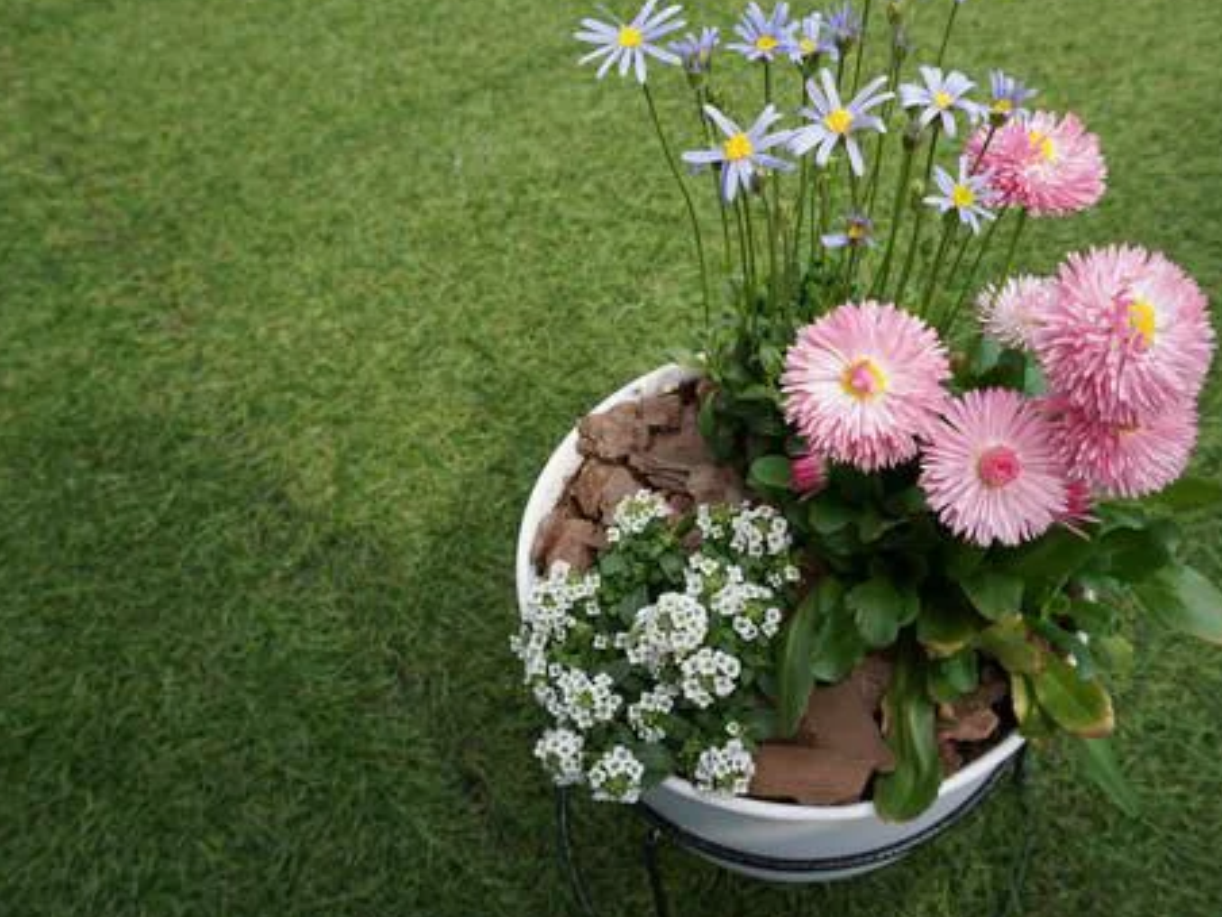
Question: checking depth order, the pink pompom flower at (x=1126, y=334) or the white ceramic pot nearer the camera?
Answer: pink pompom flower

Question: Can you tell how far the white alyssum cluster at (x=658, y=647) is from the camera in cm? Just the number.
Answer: 52

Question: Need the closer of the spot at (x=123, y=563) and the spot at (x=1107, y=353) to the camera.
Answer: spot at (x=1107, y=353)

